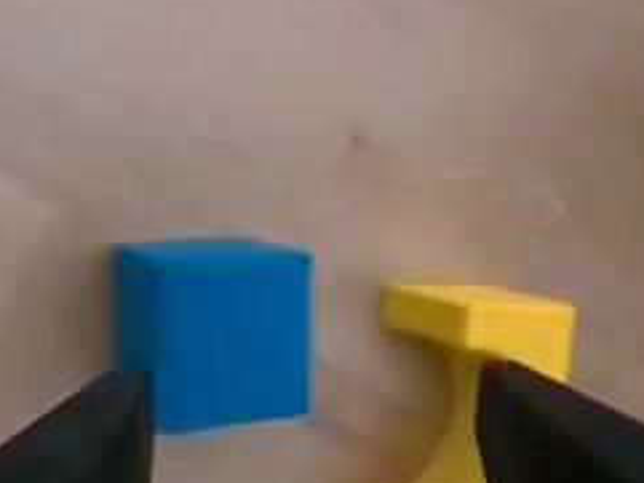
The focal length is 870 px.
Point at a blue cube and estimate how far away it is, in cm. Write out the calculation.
Location: (212, 294)
Opposite edges: (119, 339), (311, 328)
Size in pixels = sqrt((311 - 119)^2 + (339 - 328)^2) = 192 px
Physical size: about 3.6 cm
Depth = focal length * physical size / size in pixels = 870 * 3.6 / 192 = 16.3 cm
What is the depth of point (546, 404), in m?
0.096
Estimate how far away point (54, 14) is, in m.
0.162
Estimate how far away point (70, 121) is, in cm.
16.5
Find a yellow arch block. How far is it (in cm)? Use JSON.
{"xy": [479, 321], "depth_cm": 17.8}
